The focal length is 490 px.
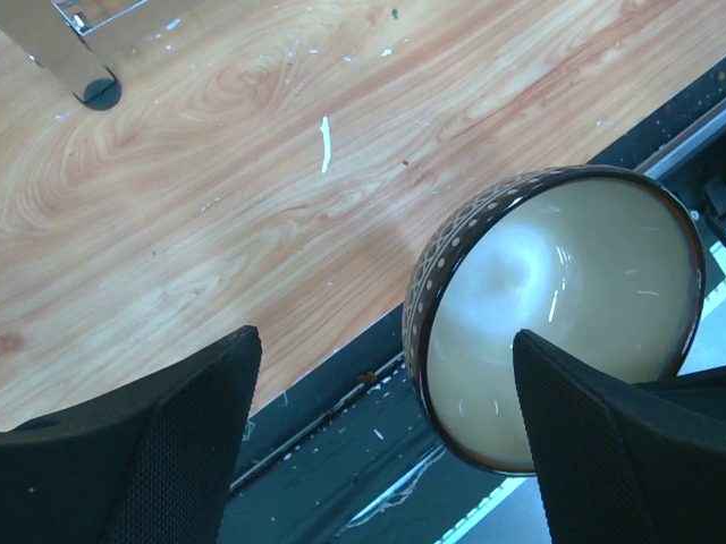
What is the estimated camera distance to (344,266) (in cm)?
31.0

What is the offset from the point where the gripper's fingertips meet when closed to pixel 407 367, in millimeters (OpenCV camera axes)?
(8, 10, 5)

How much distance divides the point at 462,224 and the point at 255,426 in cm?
21.4

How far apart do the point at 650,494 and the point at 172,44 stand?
1.000ft

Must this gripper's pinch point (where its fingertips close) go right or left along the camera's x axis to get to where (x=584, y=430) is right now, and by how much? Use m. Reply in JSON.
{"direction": "right", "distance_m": 0.037}

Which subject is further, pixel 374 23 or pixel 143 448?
pixel 374 23

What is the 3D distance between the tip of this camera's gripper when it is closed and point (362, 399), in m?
0.181

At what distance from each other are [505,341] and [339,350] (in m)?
0.136

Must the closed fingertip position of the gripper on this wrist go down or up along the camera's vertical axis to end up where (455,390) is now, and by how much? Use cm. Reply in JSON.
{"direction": "down", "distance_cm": 2.3}

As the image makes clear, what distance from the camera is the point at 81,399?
27.9cm

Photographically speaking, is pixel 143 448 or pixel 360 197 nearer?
pixel 143 448

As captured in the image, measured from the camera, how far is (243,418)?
0.437 ft

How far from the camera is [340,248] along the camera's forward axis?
30.9 centimetres

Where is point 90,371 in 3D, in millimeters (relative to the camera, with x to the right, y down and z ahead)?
(-153, 56, 279)

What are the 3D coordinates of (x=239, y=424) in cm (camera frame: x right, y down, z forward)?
(-3.2, 4.0, 13.0)

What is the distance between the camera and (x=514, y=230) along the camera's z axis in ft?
0.615

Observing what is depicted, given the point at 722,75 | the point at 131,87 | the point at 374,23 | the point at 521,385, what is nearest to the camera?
the point at 521,385

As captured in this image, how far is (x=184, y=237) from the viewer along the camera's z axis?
0.943ft

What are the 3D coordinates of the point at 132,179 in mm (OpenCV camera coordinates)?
(-129, -52, 280)

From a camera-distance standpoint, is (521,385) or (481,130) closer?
(521,385)

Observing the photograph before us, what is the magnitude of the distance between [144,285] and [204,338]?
4.5cm

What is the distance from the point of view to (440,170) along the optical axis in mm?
322

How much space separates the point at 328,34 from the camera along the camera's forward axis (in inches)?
11.82

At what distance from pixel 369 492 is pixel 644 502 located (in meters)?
0.275

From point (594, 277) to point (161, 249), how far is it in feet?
0.749

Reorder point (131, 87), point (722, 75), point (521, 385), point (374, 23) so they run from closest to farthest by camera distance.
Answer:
point (521, 385) → point (131, 87) → point (374, 23) → point (722, 75)

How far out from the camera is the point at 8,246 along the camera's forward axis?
0.267 meters
